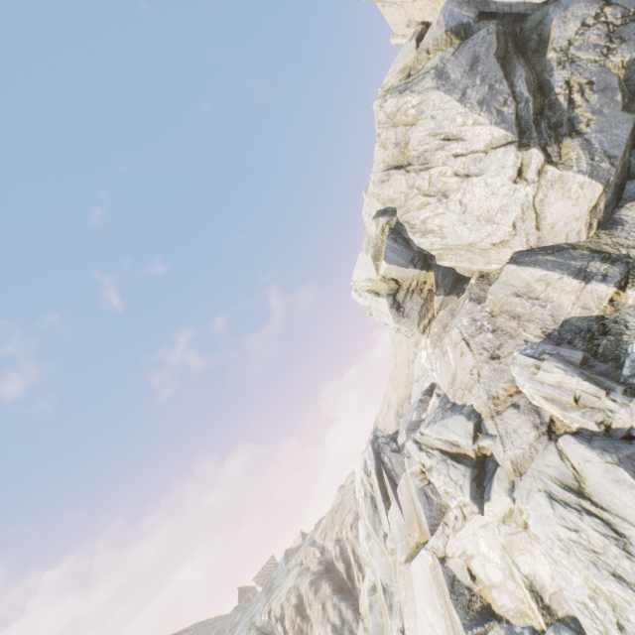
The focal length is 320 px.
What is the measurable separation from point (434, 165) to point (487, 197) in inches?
151

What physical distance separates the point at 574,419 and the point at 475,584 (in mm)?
8541

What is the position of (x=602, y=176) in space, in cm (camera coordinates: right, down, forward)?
(1168, -579, 1300)

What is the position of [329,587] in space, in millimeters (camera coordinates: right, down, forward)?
(1104, 24057, 28250)

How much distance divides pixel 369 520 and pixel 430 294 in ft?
55.4

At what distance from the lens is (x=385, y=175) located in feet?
73.3

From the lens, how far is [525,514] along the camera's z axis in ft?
39.9

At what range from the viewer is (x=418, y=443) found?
18.5 metres

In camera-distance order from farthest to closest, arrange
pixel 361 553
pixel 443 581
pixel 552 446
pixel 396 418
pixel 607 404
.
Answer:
pixel 396 418 → pixel 361 553 → pixel 443 581 → pixel 552 446 → pixel 607 404

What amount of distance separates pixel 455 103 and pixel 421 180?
4.07 metres

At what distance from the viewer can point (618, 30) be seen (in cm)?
1409

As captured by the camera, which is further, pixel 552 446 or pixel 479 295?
pixel 479 295

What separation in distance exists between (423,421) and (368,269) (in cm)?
1178

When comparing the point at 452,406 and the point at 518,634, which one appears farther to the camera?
the point at 452,406

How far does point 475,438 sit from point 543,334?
230 inches

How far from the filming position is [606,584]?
8.77 metres

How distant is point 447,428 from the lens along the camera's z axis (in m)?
17.0

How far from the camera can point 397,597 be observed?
18906 millimetres

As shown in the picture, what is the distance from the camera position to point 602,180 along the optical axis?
42.5ft

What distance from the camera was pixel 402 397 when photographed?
4816 centimetres

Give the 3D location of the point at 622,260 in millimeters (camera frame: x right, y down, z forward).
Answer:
(12297, -2299, 12797)

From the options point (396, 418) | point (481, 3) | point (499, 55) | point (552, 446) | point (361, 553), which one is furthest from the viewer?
point (396, 418)

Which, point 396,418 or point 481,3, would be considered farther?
point 396,418
